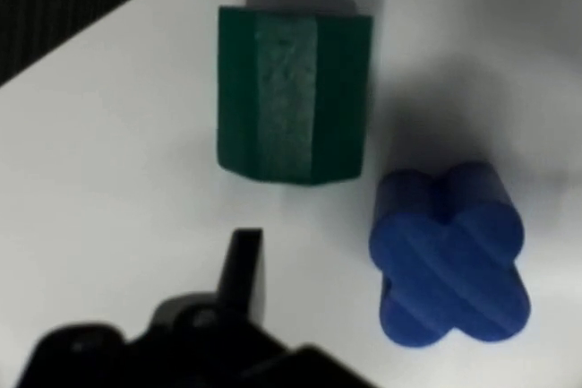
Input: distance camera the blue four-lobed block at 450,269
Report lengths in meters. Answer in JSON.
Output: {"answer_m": 0.160}
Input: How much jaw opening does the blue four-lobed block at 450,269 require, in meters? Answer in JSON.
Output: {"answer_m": 0.036}
